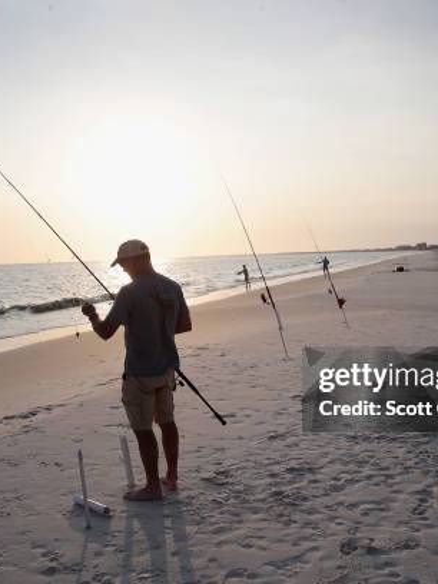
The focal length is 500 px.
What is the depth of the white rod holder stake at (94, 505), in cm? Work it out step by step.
Endpoints: (73, 498), (111, 512)
Real size ~ 32.2 cm
Size in pixels = sqrt((111 - 73)**2 + (512 - 498)**2) = 40 px
Distance = focal length * real size / size in pixels = 500 * 32.2 / 40 = 402.5 cm
